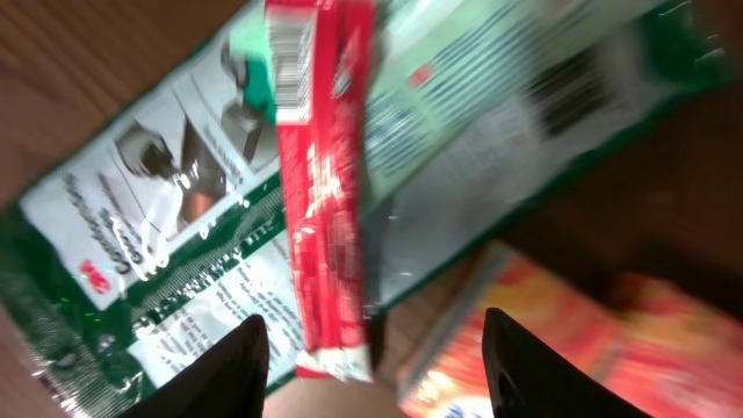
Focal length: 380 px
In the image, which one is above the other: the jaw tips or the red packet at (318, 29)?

the red packet at (318, 29)

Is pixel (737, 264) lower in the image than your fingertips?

no

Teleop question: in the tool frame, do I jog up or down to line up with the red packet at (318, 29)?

up

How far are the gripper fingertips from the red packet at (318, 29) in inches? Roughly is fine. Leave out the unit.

4

